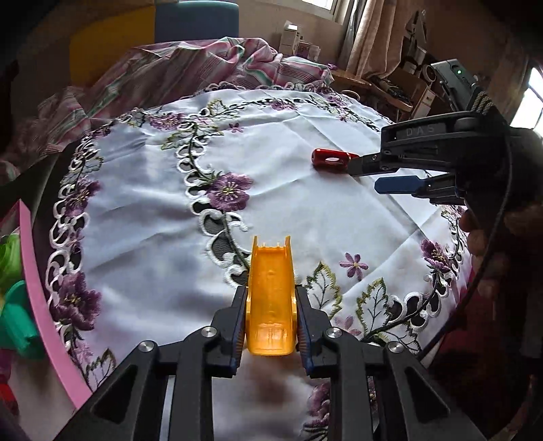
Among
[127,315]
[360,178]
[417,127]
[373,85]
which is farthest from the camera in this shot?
[373,85]

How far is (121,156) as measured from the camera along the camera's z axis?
222 mm

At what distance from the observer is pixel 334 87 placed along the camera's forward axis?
822 mm

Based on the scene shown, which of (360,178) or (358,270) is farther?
(360,178)

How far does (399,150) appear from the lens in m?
0.108

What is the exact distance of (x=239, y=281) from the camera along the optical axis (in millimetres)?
156

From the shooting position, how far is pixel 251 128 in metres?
0.301

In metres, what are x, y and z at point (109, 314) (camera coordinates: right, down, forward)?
(-0.124, 0.059, 0.119)

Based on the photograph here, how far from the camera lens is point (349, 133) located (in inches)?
14.13

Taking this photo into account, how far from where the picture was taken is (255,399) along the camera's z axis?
109 mm

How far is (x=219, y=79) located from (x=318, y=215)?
18.22 inches

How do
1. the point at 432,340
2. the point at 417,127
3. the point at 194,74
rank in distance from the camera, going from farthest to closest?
the point at 194,74 → the point at 432,340 → the point at 417,127

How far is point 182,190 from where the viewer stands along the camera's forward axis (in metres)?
0.204

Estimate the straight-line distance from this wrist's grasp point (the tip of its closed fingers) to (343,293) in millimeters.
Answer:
72

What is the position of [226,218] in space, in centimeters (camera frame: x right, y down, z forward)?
(-4.0, -1.8, 19.0)

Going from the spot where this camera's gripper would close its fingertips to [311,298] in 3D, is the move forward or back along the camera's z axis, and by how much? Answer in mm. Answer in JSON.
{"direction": "forward", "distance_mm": 26}

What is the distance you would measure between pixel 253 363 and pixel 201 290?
0.212 ft

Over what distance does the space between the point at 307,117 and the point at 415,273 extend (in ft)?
1.118

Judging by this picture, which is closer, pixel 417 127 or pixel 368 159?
pixel 417 127

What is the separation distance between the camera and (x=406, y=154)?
4.37 inches

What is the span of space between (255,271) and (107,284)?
12.7 centimetres

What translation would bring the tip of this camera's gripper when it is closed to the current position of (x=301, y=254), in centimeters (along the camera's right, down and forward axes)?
(2.8, -2.0, 5.2)

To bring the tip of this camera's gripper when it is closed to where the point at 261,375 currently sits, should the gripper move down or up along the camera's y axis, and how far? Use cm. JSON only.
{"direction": "down", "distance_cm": 5.8}

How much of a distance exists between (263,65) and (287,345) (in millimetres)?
602

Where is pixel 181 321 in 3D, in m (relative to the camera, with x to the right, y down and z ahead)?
(-0.062, 0.058, 0.130)

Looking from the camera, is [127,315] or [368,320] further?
[368,320]

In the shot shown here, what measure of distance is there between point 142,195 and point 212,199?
0.263 ft
